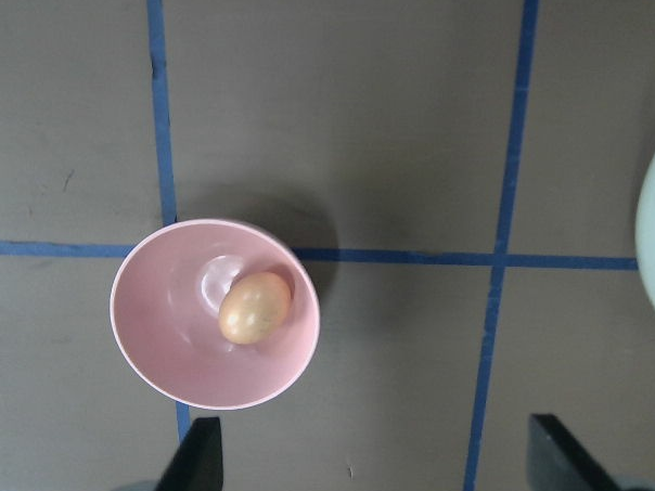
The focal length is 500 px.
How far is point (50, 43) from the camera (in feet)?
1.086

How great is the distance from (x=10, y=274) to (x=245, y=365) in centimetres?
19.0

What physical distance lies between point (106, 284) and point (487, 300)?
28.8 cm

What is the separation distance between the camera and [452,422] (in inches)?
16.20

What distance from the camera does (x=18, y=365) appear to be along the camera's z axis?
0.401m

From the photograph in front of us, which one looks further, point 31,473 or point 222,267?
point 31,473

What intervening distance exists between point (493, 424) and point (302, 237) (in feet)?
0.732

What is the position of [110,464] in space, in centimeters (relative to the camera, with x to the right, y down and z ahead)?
(-18.5, 18.6, 42.8)

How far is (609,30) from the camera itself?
32.4cm

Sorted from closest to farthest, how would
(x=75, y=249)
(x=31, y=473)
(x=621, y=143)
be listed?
(x=621, y=143) < (x=75, y=249) < (x=31, y=473)

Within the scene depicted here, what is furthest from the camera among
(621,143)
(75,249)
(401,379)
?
(401,379)

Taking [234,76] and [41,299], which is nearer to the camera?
[234,76]

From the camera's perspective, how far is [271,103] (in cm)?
34.0

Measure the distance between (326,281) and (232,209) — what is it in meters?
0.087

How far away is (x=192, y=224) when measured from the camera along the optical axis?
1.012 ft

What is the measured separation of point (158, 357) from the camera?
13.82 inches

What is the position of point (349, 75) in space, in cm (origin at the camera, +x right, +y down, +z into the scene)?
(1.5, -11.4, 33.4)

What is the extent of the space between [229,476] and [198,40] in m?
0.347

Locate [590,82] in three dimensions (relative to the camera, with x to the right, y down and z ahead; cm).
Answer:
(17.6, -10.9, 33.3)

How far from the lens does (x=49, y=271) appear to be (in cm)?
37.7

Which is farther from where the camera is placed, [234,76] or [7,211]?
[7,211]

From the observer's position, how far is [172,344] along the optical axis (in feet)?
1.190

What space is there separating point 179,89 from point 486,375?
1.029 feet
